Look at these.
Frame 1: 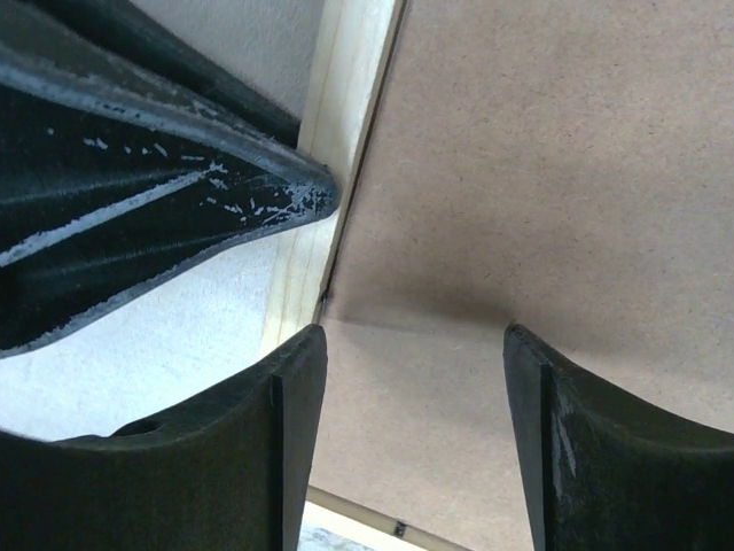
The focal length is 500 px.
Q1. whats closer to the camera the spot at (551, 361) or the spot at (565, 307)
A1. spot at (551, 361)

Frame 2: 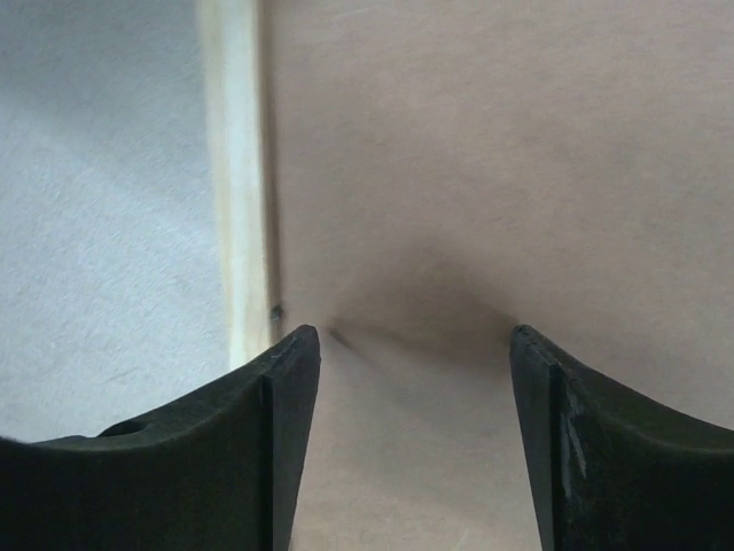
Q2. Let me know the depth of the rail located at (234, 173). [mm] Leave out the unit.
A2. 161

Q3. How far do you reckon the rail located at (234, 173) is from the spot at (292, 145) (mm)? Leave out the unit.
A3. 22

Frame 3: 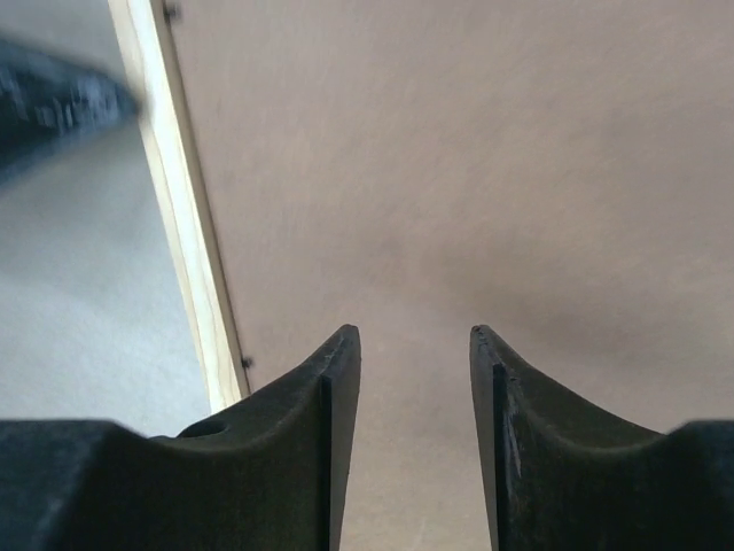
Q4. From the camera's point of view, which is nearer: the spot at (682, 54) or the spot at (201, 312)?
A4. spot at (682, 54)

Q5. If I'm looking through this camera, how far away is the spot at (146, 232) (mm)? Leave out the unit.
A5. 220

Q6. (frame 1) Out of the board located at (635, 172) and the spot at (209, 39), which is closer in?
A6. board located at (635, 172)

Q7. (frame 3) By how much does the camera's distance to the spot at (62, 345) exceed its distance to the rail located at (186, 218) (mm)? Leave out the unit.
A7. 37

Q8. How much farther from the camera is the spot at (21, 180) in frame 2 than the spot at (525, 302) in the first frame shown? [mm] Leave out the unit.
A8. 39

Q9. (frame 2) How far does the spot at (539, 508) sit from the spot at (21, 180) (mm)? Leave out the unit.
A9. 192

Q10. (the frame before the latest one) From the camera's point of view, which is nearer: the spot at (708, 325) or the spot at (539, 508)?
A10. spot at (539, 508)

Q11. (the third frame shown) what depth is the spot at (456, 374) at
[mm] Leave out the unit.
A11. 206

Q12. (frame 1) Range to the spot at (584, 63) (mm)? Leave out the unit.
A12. 106

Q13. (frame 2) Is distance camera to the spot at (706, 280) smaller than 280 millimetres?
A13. Yes

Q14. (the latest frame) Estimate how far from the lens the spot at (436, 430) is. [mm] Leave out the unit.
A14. 216

